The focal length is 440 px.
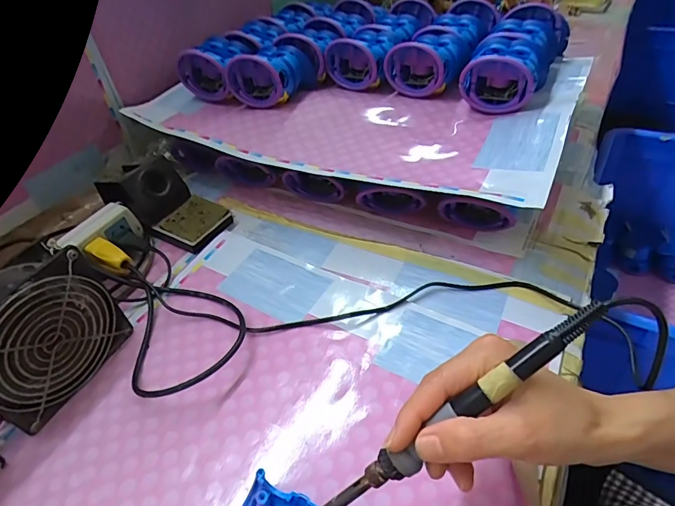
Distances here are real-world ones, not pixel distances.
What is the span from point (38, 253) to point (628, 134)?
3.150ft

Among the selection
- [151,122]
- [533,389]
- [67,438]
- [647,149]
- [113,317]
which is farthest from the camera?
[647,149]

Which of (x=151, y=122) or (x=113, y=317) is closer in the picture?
(x=113, y=317)

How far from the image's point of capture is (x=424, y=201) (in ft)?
1.623

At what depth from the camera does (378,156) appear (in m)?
0.498

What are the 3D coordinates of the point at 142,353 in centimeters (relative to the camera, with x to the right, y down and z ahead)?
(-18.8, 9.6, 42.0)

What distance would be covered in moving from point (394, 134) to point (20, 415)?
462 millimetres

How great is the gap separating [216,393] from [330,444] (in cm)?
11.2

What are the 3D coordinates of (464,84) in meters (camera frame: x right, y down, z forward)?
(0.156, -0.207, 0.537)

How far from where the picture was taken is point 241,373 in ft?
1.293

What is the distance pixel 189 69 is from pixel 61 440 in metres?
0.476

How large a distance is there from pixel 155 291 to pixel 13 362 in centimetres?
14.4

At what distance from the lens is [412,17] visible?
2.201 ft

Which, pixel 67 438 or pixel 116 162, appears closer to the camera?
pixel 67 438

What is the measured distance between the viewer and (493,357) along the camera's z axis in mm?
247

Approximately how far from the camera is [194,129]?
1.862 feet

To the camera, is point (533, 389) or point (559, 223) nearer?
point (533, 389)

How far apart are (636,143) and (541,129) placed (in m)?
0.496

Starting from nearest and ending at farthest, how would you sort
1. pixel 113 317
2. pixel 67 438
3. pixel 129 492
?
pixel 129 492 → pixel 67 438 → pixel 113 317

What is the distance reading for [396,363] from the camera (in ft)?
1.256

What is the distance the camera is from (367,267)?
0.474 m

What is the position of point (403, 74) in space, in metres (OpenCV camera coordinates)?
(0.087, -0.235, 0.575)

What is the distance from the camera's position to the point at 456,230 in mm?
503
